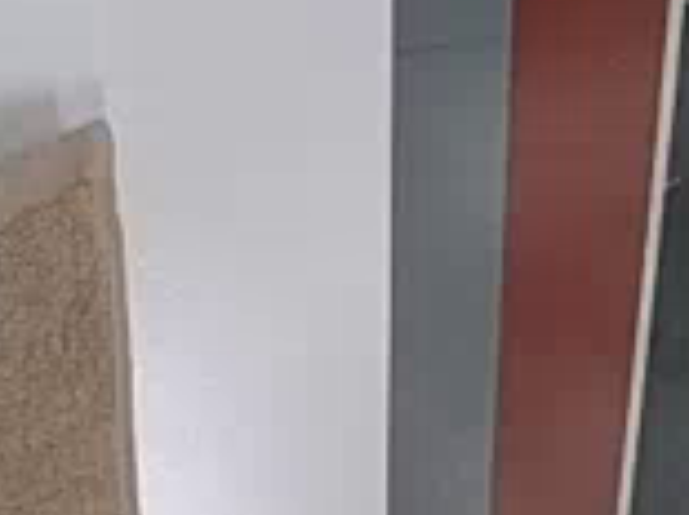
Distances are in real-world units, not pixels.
How far would I have to move to get from the spot at (482, 512) to the spot at (406, 388) in a straight line?

~0.57 meters.

From the camera's viewpoint, is the spot at (140, 375) closer in than the spot at (540, 59)?

Yes.

Which is nearest the camera out of the spot at (588, 15) and the spot at (166, 228)?

The spot at (166, 228).

Give an estimate of the distance between the spot at (588, 15) and the spot at (166, 228).

~2.22 meters.

